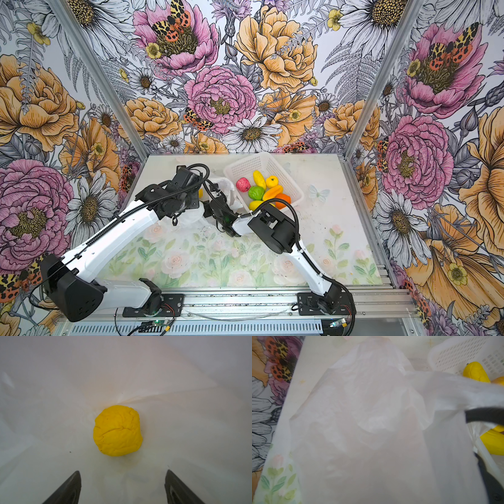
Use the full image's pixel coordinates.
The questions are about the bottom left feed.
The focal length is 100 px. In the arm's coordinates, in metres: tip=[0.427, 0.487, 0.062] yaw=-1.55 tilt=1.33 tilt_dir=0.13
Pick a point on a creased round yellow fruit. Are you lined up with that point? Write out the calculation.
Creased round yellow fruit: pixel (117, 431)
Going straight down, the gripper lands at: (137, 491)
Error right in the picture: about -0.008 m
Error up in the picture: about 0.058 m
Picture right, in the arm's axes = (cos(yaw), sin(yaw)) = (cos(-1.55), sin(-1.55)) = (0.021, -1.000)
Picture up, in the arm's axes = (-sin(yaw), cos(yaw)) = (1.000, 0.021)
Move = error right * picture right + error up * picture up = -0.008 * (0.021, -1.000) + 0.058 * (1.000, 0.021) = (0.058, 0.009) m
Target = tip + move = (0.427, 0.487) + (0.058, 0.009) = (0.485, 0.496) m
Length of the move = sqrt(0.058^2 + 0.009^2) = 0.059 m
Lined up (within 0.02 m)? 0.059 >= 0.02, so no
